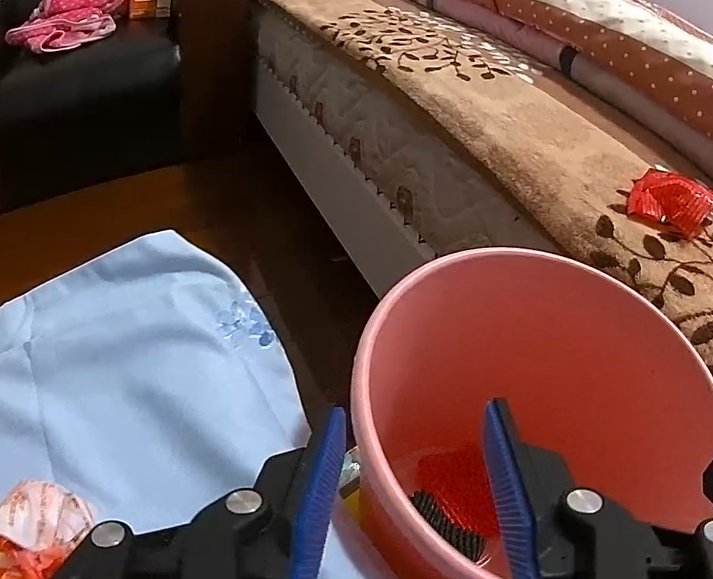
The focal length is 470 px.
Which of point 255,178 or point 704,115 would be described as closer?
point 704,115

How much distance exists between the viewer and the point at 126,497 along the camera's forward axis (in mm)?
190

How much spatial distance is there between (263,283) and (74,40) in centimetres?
82.0

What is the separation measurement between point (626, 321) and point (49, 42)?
1322 millimetres

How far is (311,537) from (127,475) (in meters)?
0.166

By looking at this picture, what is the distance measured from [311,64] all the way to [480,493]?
0.780 m

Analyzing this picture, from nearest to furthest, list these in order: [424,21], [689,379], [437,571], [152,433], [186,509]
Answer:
[437,571], [186,509], [152,433], [689,379], [424,21]

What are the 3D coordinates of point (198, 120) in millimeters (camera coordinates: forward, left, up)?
(1130, 426, 442)

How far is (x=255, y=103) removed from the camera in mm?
1186

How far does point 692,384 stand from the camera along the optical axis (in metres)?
0.235

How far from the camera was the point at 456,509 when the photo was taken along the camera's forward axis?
0.363m

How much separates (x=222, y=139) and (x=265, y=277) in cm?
48.1

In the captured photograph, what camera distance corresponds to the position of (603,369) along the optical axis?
296 millimetres

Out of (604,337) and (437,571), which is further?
(604,337)

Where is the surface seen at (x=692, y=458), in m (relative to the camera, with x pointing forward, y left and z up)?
(0.217, -0.201, -0.104)

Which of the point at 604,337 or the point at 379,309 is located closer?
the point at 379,309

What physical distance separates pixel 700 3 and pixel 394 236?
8.364 ft

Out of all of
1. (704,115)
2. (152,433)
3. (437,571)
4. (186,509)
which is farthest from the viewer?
(704,115)

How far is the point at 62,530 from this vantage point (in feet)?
0.457

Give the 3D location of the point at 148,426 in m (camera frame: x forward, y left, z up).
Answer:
(0.216, 0.108, -0.069)

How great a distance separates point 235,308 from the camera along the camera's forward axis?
10.82 inches

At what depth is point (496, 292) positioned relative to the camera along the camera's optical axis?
292 mm

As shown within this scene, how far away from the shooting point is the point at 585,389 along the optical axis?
31.1cm
